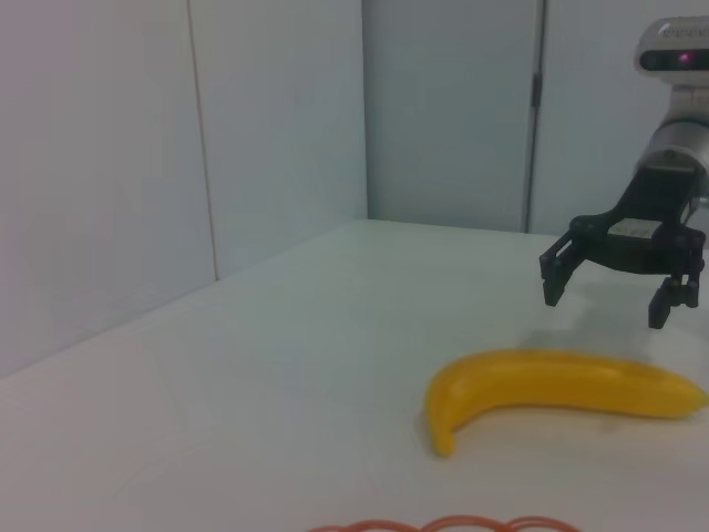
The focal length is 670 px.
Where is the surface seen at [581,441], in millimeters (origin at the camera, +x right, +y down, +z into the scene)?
(144, 106, 420)

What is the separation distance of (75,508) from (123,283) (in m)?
0.281

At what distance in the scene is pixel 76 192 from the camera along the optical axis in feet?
1.844

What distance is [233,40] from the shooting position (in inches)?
28.39

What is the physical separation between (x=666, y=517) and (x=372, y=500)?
0.151m

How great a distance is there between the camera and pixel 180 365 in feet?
1.766

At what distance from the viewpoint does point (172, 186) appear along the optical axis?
66.1 centimetres

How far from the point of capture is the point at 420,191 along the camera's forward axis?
1027mm

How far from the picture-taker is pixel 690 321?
60.1 cm

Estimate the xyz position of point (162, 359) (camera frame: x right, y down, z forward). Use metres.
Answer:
(-0.149, 0.073, 0.548)

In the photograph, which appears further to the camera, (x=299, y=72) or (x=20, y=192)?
(x=299, y=72)

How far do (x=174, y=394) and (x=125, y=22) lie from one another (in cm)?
32.5

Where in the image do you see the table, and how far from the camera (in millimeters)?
[606, 302], 652 millimeters

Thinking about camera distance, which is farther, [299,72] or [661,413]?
[299,72]

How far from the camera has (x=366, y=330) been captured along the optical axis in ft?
1.954

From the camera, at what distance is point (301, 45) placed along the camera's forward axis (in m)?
0.841

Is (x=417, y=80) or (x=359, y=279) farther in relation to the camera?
(x=417, y=80)

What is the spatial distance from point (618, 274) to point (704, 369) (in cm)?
23.3
